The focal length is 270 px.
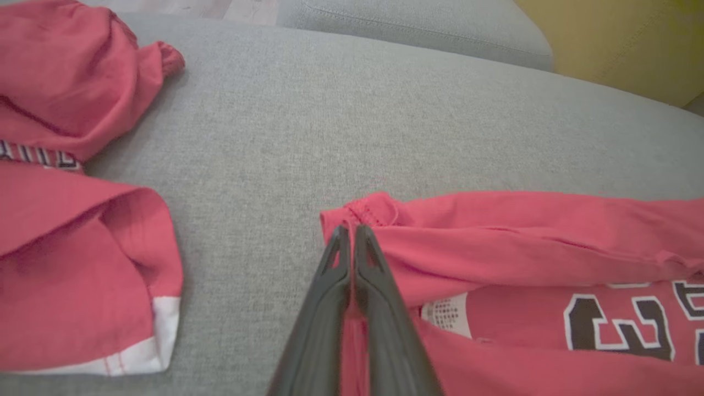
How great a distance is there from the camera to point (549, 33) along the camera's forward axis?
1.950 ft

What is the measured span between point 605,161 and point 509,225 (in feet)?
0.532

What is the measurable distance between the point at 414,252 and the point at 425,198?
0.057 m

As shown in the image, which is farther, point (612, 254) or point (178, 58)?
point (178, 58)

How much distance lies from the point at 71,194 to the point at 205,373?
9.8 centimetres

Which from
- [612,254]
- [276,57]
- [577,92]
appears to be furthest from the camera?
[577,92]

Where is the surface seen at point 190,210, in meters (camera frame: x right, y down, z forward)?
(-0.086, 0.000, 0.142)

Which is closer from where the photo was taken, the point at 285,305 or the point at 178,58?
the point at 285,305

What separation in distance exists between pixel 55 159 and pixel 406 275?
18.3cm

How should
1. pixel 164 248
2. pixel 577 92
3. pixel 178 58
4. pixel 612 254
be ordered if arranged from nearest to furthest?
pixel 164 248, pixel 612 254, pixel 178 58, pixel 577 92

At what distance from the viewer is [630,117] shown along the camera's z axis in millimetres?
303

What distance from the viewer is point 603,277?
5.89 inches

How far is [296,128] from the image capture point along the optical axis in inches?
7.41

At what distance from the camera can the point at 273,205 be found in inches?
5.97

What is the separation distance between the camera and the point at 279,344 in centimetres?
11.7

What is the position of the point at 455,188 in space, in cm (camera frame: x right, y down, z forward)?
(7.0, -1.4, 18.1)

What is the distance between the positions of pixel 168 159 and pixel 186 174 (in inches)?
0.67

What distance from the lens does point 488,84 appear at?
0.280 meters

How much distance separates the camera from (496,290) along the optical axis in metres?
0.145

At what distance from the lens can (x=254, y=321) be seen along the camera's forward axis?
12.0cm

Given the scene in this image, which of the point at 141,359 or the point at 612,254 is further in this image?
the point at 612,254

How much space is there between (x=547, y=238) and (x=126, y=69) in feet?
0.864

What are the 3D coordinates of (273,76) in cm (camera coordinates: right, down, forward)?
(-6.6, -11.2, 22.2)
